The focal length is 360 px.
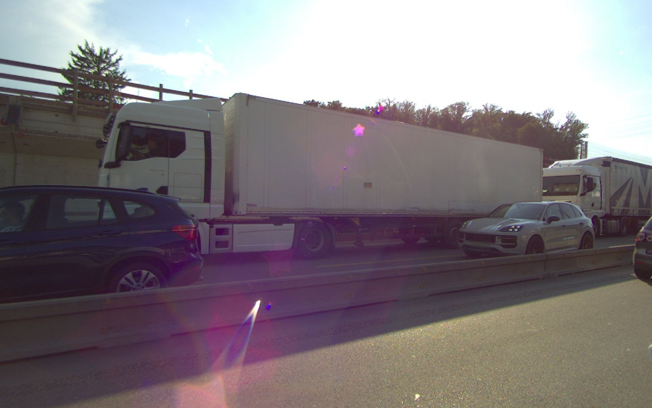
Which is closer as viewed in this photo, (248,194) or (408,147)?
(248,194)

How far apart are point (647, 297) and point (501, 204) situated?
18.5 ft

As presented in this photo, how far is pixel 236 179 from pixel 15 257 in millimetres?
4973

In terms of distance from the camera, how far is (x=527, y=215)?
10.3m

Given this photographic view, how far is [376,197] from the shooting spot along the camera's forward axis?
1080cm

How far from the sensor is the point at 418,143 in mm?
11743

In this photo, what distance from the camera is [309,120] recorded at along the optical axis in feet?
31.4

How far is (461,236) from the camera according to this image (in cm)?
1082

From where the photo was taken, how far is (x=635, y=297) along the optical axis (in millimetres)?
6116

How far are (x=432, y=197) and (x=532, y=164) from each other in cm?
631

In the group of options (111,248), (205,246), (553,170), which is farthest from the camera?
(553,170)

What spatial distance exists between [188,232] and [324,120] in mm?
5861

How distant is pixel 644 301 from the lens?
19.2 ft

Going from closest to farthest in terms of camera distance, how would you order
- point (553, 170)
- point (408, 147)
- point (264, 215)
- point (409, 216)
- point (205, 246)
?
1. point (205, 246)
2. point (264, 215)
3. point (408, 147)
4. point (409, 216)
5. point (553, 170)

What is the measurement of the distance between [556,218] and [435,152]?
400 cm

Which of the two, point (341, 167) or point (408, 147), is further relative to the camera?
point (408, 147)

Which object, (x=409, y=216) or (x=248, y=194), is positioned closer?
(x=248, y=194)

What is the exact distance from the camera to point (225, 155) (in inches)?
354

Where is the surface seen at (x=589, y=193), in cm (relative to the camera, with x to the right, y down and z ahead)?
(1300, -50, 1780)

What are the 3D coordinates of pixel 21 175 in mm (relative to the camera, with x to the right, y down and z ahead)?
(-10684, -948, 12344)

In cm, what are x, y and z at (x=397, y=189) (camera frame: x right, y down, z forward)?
(226, -43, 1127)

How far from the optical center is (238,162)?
8.54 m

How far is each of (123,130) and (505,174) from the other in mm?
13380
